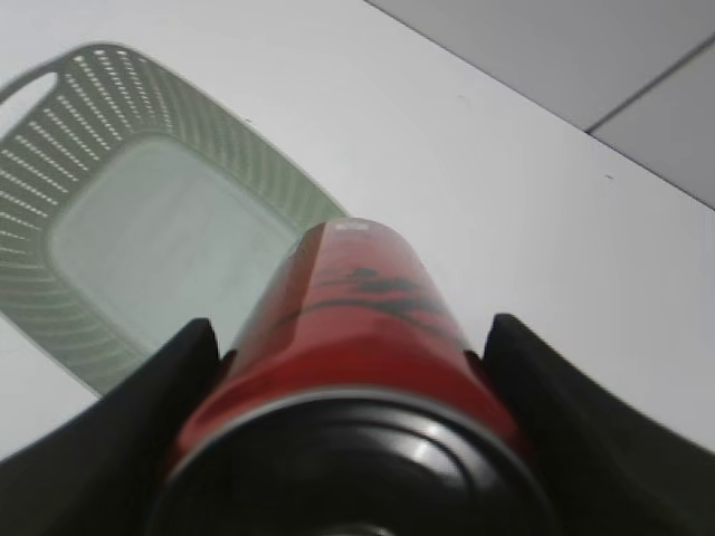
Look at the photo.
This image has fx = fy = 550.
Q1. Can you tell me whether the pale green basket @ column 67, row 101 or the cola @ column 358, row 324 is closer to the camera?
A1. The cola.

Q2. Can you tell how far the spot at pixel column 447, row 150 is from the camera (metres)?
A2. 0.396 metres.

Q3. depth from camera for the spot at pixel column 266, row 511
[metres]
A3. 0.073 metres.

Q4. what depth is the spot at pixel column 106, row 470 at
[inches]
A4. 2.7 inches.

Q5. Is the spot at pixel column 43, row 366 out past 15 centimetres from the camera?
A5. Yes.

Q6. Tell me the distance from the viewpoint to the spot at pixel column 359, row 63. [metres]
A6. 0.403 metres.

